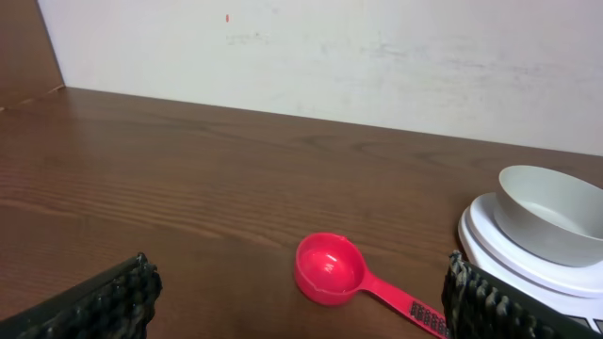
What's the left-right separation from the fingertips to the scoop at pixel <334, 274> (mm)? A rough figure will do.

right 29 mm

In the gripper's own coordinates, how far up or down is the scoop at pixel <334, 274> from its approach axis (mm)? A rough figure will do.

down 146 mm

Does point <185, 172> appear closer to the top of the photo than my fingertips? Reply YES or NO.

YES

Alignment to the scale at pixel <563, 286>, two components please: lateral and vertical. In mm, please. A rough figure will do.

right 232 mm, then down 140 mm

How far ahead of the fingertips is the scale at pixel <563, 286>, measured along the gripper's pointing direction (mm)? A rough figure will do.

around 126 mm

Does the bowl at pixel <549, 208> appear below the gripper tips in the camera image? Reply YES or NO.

NO

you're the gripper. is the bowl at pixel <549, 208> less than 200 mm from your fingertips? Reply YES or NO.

NO

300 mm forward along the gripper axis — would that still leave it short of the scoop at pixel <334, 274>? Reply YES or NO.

NO

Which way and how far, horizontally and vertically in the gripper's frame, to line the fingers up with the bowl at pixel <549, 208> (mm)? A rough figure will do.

right 283 mm, then down 122 mm

